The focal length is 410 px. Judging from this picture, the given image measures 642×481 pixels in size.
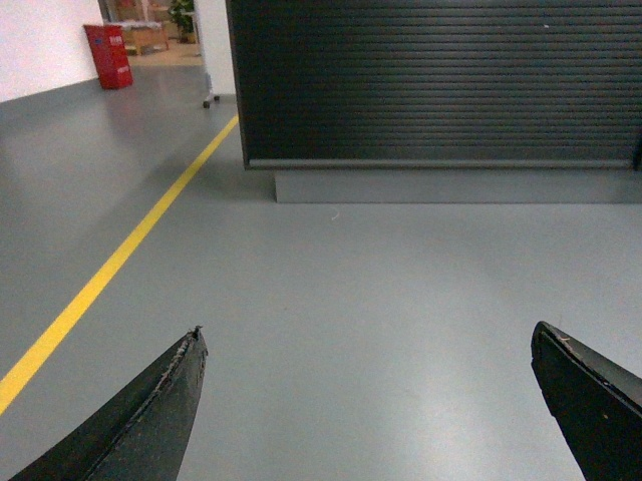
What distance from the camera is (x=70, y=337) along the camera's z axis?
1.001m

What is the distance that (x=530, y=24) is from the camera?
1.146 m

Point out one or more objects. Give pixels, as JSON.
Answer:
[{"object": "red cabinet", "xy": [109, 55]}]

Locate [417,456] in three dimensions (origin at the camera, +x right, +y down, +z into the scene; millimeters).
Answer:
(151, 362, 701)

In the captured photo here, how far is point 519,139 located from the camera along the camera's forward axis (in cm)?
131.8

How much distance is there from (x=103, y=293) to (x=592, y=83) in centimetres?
158.4

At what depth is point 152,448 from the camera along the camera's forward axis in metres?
0.077

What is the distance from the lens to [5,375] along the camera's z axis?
900 mm

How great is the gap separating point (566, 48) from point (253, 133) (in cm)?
98.4

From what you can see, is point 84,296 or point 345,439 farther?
point 84,296

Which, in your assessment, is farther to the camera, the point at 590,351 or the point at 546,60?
the point at 546,60

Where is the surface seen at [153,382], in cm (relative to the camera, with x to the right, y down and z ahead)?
(-3.5, 2.6, 7.9)

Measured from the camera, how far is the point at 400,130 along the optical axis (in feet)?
4.322

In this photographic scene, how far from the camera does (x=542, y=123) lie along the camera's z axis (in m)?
1.289

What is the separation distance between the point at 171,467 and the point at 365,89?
1303 mm

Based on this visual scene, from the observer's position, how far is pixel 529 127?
4.259 ft

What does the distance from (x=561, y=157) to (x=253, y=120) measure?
3.385 ft
